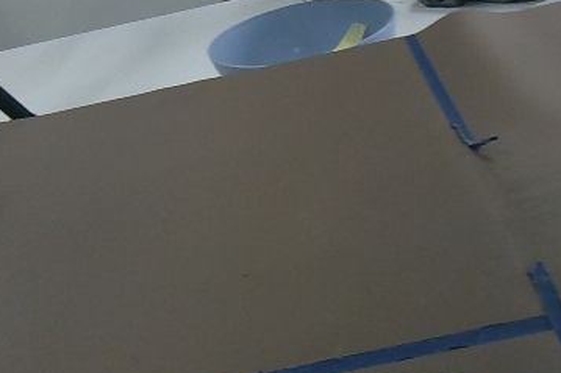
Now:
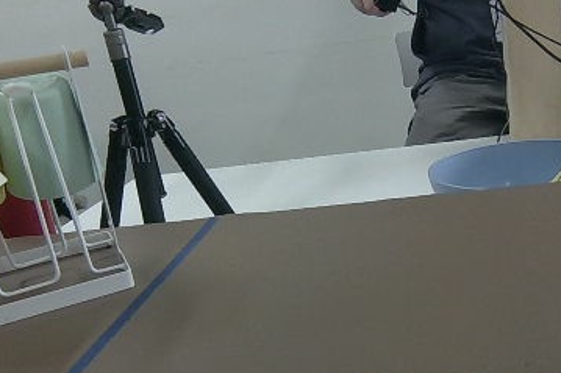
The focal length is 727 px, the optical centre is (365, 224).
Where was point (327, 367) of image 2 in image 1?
[60, 304]
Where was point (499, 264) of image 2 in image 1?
[248, 162]
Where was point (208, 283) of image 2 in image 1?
out of view
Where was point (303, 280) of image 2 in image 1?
[56, 201]
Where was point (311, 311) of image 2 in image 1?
[57, 238]
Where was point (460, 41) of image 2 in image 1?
out of view
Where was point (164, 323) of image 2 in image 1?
out of view
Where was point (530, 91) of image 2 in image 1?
out of view
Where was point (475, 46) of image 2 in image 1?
out of view
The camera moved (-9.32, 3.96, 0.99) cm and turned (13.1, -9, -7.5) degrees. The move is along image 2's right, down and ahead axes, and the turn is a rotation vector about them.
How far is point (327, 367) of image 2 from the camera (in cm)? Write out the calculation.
In image 1: (60, 304)
Lens distortion: small
Corrected for the turn = (60, 304) rotated by (-13.1, 9, 7.5) degrees = (158, 436)
Parallax in x = 158 - 327 = -169 px
Pixels from centre = 158 - 365 = -207 px
Depth = (focal length * move right - pixels from centre * move ahead) / parallax = (727 * (-9.32) - (-207) * 0.99) / (-169) = (-6775.64 - (-204.93)) / (-169) = -6570.71 / (-169) = 38.9 cm
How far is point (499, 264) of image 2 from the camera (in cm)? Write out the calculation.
In image 1: (248, 162)
Lens distortion: small
Corrected for the turn = (248, 162) rotated by (-13.1, 9, 7.5) degrees = (361, 321)
Parallax in x = 361 - 499 = -138 px
Pixels from centre = 361 - 365 = -4 px
Depth = (focal length * move right - pixels from centre * move ahead) / parallax = (727 * (-9.32) - (-4) * 0.99) / (-138) = (-6775.64 - (-3.96)) / (-138) = -6771.68 / (-138) = 49.1 cm
